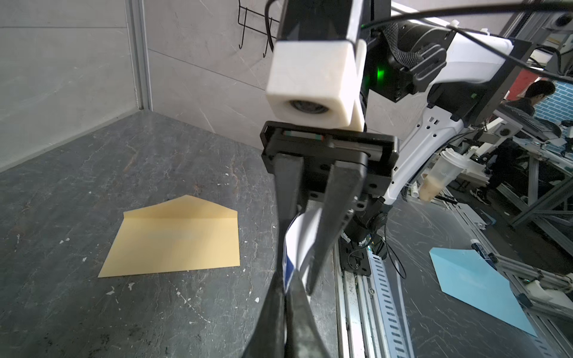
Between point (112, 72) and point (333, 285), the one more in the foreground is point (333, 285).
The camera's distance to point (443, 254) comes out to 0.568 metres.
Between point (443, 254) and point (146, 104), the distance is 1.086 metres.
Of point (380, 312) and point (169, 65), the camera is farther from point (169, 65).
By my estimate, point (146, 104) is 0.746 metres from the camera.
The estimated depth of point (136, 128) from the camera is 0.621 metres.
